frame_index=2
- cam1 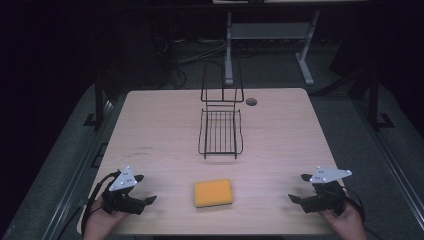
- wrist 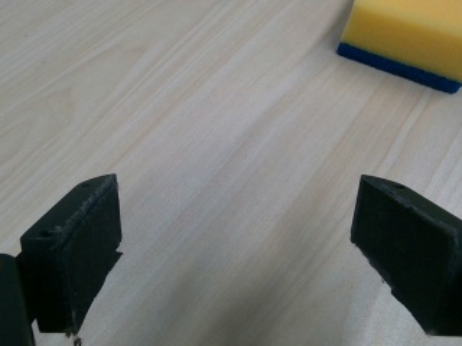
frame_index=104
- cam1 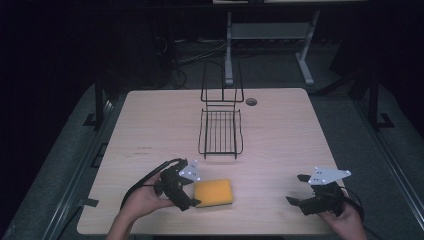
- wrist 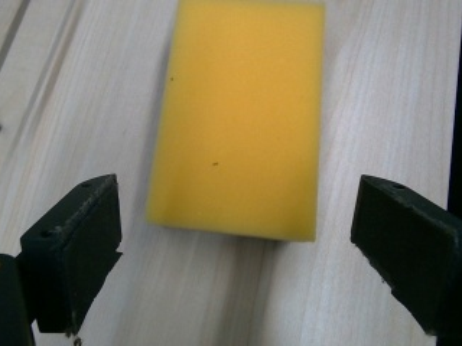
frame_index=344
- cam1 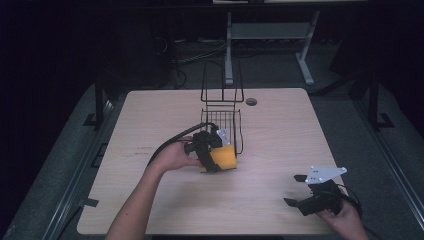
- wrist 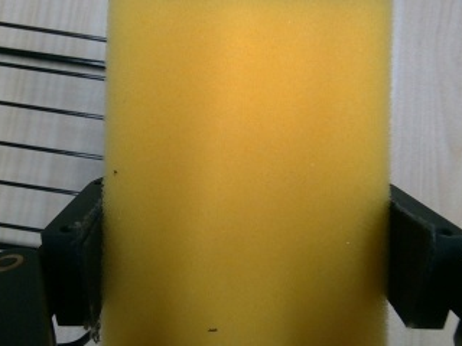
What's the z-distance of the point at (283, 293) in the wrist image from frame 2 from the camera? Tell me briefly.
Roughly 13.4 centimeters.
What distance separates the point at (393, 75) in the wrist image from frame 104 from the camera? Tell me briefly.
Close to 18.0 centimeters.
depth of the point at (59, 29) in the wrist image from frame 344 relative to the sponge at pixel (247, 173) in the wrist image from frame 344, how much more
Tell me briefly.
About 10.1 centimeters.
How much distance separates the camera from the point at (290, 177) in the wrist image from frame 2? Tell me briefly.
About 15.8 centimeters.
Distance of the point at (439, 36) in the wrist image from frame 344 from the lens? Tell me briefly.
Looks like 18.6 centimeters.
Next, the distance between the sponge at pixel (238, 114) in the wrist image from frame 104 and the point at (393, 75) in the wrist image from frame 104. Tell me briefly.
About 10.2 centimeters.
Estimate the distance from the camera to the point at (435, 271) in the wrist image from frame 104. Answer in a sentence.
It's about 7.0 centimeters away.
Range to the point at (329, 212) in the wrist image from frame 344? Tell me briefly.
Around 7.2 centimeters.
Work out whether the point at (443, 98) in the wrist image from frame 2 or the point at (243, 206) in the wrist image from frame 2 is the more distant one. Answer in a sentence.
The farther one is the point at (443, 98) in the wrist image from frame 2.
